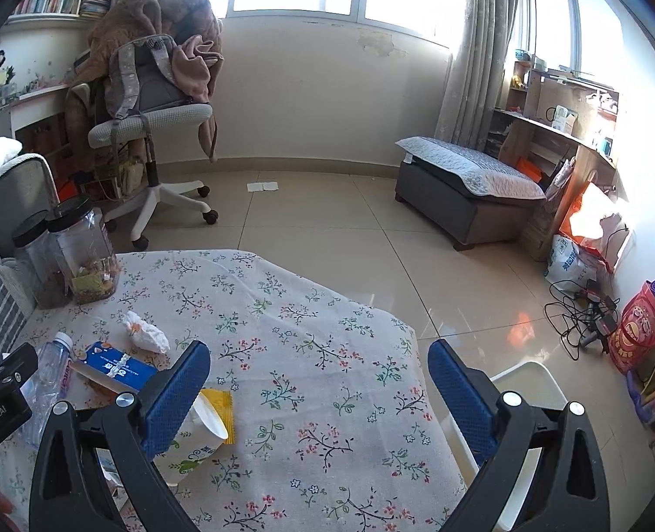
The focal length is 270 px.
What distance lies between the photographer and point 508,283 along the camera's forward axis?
925 mm

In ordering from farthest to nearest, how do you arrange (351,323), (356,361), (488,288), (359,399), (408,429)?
(488,288)
(351,323)
(356,361)
(359,399)
(408,429)

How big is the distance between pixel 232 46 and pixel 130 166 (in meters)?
0.944

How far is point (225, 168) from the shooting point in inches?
62.25

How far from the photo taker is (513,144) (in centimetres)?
130.1

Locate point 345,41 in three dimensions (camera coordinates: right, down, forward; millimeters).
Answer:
(117, -1351, 1195)

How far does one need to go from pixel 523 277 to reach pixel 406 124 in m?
1.208

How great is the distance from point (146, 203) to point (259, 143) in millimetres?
885

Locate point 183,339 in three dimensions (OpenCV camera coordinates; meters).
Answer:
(-0.186, 0.095, 0.302)

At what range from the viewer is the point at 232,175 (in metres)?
1.530

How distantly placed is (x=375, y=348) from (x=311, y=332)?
0.283ft

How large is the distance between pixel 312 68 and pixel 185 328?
1.603 metres

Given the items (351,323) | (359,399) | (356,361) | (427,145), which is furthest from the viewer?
(427,145)

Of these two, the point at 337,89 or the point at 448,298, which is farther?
the point at 337,89

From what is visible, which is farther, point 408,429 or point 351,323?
point 351,323

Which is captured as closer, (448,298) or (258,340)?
(258,340)

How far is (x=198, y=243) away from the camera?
92.5 centimetres

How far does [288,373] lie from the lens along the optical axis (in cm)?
28.7

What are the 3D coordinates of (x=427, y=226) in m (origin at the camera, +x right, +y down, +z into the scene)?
(0.486, -0.193, 1.232)

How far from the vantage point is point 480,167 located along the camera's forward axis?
0.883 meters

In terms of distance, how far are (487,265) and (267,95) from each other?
1.514m

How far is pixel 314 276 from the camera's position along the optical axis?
0.849 metres

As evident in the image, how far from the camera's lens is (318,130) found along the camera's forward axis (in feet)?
5.087
